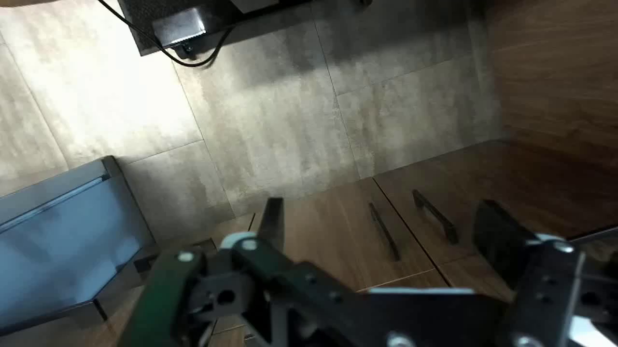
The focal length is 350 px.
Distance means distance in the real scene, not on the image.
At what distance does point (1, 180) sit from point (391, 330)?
1.539 m

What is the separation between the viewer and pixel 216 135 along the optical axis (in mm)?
1151

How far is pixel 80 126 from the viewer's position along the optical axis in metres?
1.146

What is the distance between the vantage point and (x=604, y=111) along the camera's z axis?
70.6cm

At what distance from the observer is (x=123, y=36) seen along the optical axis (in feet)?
3.527

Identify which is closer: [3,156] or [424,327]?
[424,327]

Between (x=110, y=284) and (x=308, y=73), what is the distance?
811 millimetres

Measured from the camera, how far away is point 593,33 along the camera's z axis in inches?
27.17

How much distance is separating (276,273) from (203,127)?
111.6cm

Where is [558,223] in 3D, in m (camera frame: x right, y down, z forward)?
(0.419, 0.082, 0.602)

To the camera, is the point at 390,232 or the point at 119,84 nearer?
the point at 390,232

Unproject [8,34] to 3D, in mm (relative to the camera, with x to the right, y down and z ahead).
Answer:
(-919, -427, 1078)

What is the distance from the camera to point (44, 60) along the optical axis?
1.096m

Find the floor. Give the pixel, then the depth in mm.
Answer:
[290,130], 1147 mm

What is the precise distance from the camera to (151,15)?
85.6 centimetres

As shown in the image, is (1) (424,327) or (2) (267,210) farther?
(2) (267,210)

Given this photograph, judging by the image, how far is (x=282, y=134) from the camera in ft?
3.776

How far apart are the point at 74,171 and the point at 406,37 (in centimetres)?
103.4
